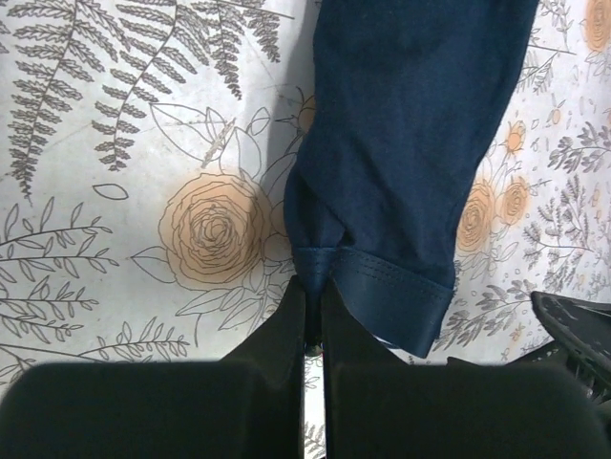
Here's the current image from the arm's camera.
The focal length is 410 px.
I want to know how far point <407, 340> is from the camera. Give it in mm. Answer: It's about 166 mm away.
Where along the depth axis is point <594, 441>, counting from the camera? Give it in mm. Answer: 30 mm or so.
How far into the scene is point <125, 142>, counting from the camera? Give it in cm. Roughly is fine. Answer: 12 cm.
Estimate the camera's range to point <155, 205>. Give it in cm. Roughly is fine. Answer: Depth: 13 cm.
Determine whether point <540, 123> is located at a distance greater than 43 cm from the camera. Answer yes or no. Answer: no
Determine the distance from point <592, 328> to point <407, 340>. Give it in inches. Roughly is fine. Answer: Just about 3 in.
